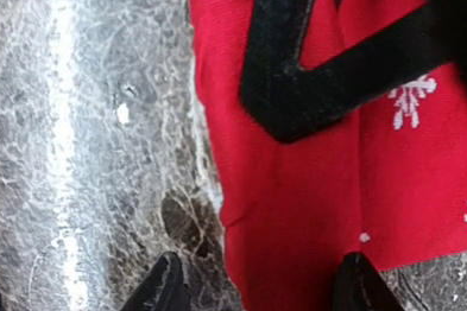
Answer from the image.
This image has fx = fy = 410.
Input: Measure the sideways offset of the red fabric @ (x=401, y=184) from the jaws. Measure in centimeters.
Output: About 3.9cm to the right, I think.
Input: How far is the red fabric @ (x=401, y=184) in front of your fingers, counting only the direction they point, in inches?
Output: The red fabric @ (x=401, y=184): 1.3in.
